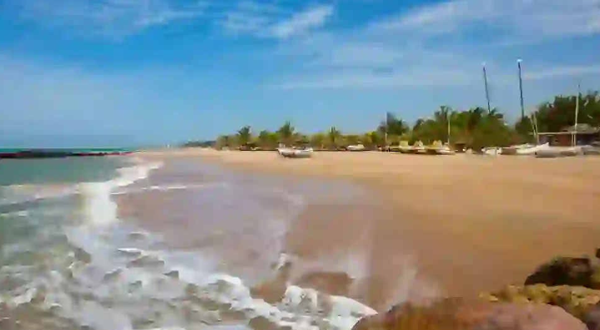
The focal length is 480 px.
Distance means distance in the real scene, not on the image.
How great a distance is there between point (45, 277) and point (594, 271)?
6.82m

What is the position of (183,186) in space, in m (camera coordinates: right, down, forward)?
(-5.02, 0.94, 20.54)

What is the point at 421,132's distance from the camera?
7149 centimetres

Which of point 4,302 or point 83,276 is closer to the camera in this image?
point 4,302

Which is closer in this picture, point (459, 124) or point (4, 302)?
point (4, 302)

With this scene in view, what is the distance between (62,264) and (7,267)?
83 cm

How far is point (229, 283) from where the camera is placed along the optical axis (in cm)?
630

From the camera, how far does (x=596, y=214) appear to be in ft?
30.5

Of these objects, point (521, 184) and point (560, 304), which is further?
point (521, 184)

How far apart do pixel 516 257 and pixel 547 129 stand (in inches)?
2561

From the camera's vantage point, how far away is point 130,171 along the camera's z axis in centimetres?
3585

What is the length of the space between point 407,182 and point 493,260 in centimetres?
1078

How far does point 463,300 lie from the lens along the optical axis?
101 inches

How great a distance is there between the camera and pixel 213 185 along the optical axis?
20.7 metres

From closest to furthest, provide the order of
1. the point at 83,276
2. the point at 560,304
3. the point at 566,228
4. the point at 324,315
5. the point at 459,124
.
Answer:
the point at 560,304 < the point at 324,315 < the point at 83,276 < the point at 566,228 < the point at 459,124

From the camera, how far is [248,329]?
189 inches

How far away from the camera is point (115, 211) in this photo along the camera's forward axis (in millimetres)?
13798

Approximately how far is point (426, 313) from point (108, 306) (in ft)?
14.2

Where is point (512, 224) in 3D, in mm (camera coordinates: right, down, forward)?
(3675, 1024, 8611)

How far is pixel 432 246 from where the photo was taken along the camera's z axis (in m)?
7.37

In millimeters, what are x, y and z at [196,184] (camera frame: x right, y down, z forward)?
(-4678, 875, 21731)

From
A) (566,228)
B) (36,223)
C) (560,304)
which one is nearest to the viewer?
(560,304)

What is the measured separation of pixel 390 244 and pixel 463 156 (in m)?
32.7
